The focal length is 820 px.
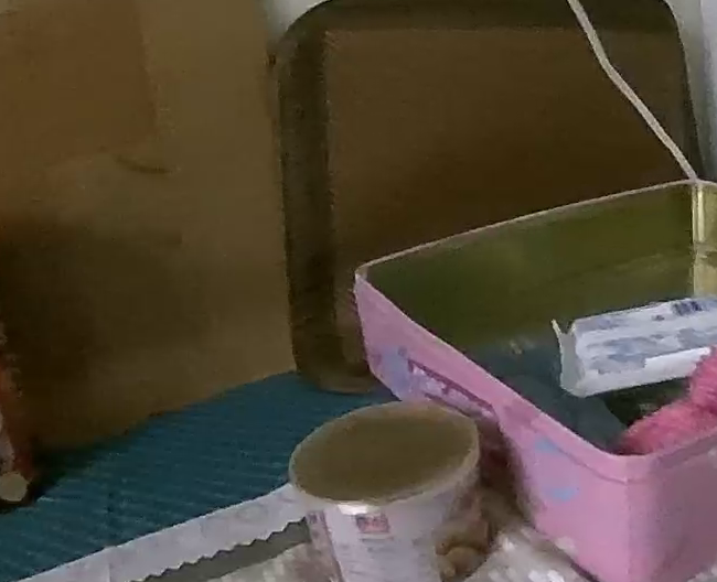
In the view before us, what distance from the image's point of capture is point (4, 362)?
20.01 inches

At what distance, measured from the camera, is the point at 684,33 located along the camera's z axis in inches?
27.80

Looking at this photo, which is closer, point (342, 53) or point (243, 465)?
point (243, 465)

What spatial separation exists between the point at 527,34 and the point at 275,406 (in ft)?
1.135

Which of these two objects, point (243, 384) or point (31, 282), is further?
point (243, 384)

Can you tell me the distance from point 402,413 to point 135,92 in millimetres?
335

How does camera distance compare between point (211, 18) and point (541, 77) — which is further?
point (541, 77)

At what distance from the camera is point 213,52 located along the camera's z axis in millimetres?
582

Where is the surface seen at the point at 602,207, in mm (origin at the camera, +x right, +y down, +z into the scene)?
(184, -67, 608)

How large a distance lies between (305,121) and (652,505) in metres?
0.413

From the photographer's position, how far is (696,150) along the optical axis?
0.709 meters

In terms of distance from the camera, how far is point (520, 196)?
0.658 m

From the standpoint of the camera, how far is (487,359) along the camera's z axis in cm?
46.5

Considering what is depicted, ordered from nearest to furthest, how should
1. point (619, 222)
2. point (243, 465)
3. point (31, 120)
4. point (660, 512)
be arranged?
point (660, 512)
point (243, 465)
point (31, 120)
point (619, 222)

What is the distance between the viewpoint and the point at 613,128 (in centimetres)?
66.1

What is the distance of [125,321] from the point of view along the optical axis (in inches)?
24.10

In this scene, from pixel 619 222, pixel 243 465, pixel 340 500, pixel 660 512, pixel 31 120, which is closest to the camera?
pixel 660 512

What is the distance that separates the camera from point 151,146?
23.16 inches

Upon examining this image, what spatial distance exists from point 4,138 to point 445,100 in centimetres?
33.1

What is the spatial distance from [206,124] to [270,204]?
0.265 ft

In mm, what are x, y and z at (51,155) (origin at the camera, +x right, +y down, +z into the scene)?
(-226, -104, 566)

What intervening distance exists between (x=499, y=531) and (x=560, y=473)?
0.191 feet

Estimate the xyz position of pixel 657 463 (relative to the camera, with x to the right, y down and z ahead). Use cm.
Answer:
(11.1, 6.3, 28.5)
